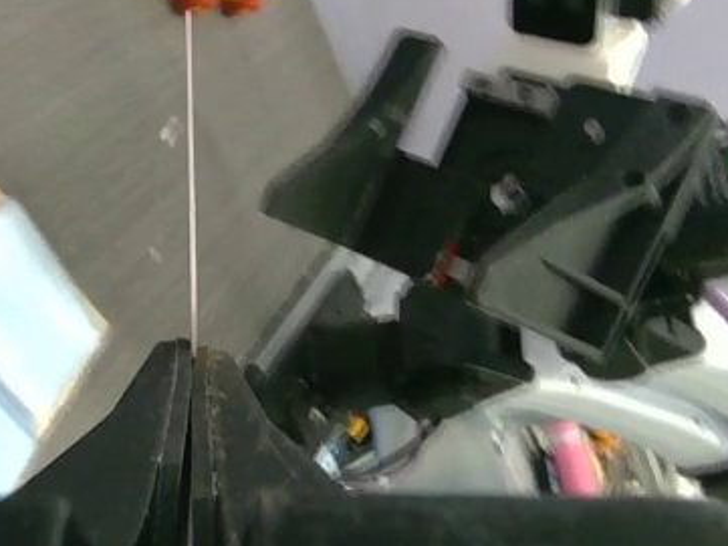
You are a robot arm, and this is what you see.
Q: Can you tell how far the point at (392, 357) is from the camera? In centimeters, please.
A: 58.9cm
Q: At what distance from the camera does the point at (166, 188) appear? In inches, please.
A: 20.8in
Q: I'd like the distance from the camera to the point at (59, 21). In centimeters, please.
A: 46.7cm
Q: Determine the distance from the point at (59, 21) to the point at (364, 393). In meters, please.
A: 0.313m
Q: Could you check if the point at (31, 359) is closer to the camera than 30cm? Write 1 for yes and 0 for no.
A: 0
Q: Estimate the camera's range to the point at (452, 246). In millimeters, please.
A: 381mm
